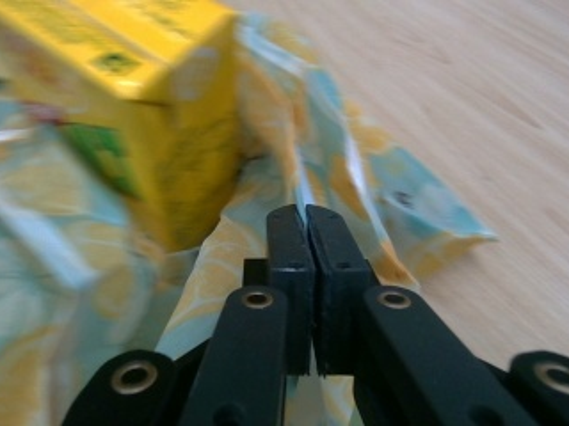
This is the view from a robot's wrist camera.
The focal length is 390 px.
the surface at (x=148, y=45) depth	3.5 inches.
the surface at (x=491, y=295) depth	7.4 inches.
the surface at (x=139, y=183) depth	4.8 inches.
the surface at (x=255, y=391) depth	2.0 inches.
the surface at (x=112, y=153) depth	4.6 inches.
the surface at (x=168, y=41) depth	3.6 inches.
